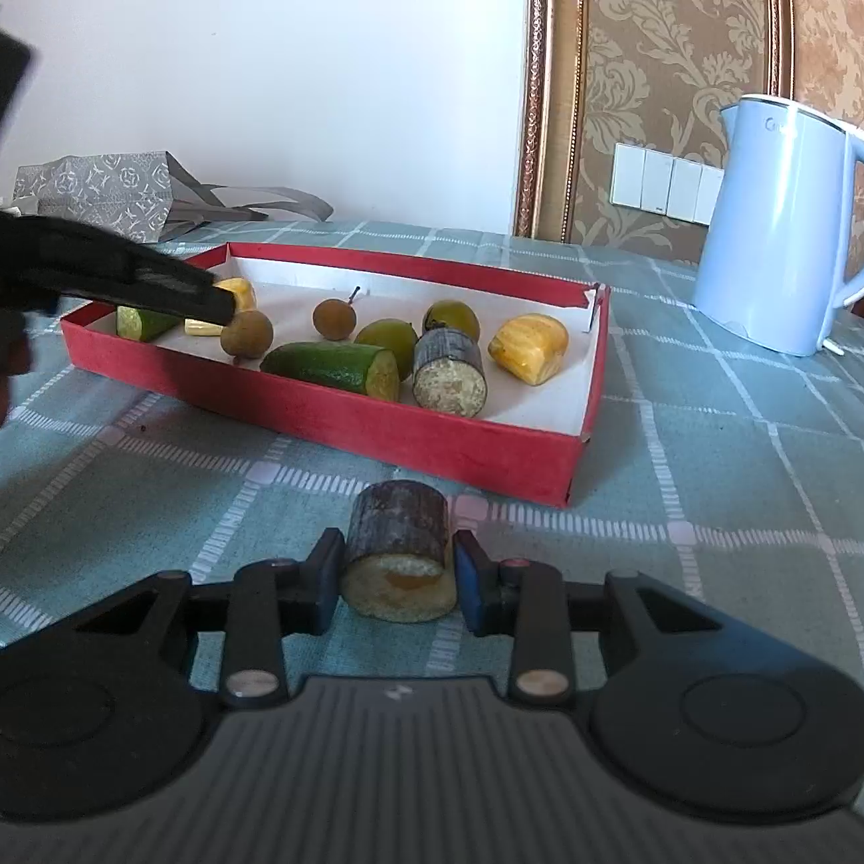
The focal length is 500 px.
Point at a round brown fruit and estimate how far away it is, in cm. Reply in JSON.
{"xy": [247, 337], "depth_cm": 27.0}
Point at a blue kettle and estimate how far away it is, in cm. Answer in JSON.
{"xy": [771, 283], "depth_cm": 33.2}
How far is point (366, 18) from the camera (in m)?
0.583
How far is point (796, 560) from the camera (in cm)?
15.8
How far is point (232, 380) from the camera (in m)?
0.217
